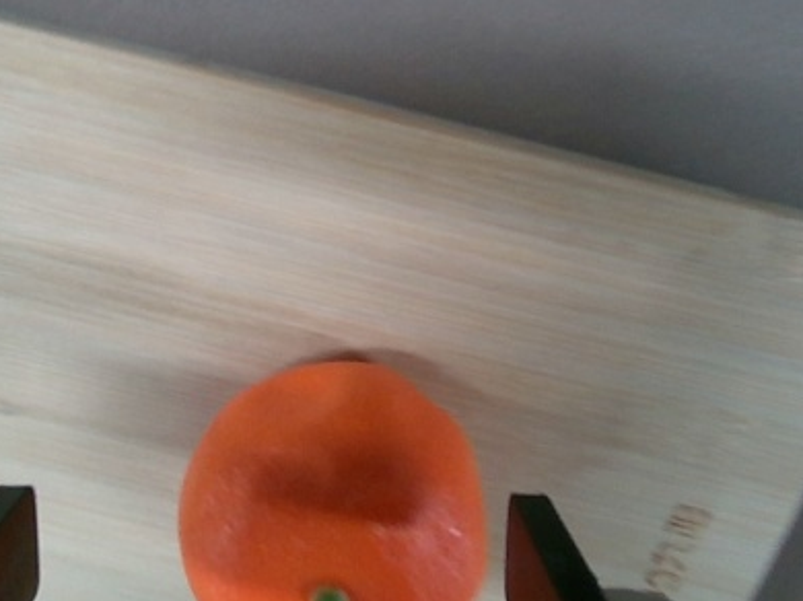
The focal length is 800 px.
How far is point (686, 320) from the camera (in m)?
0.20
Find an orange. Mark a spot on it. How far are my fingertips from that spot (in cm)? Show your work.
Where the fingertips would meet: pixel (273, 536), depth ≈ 16.4 cm
Orange: pixel (334, 521), depth ≈ 17.0 cm
Forward = object depth − fingertip depth = 17.0 − 16.4 = 0.6 cm
Right of the fingertips ≈ 1.3 cm
Down from the fingertips ≈ -0.1 cm
Straight-line distance = √(forward² + right² + down²) = √(0.6² + 1.3² + (-0.1)²) = 1.4 cm
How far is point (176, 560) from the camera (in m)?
0.24
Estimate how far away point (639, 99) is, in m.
0.20
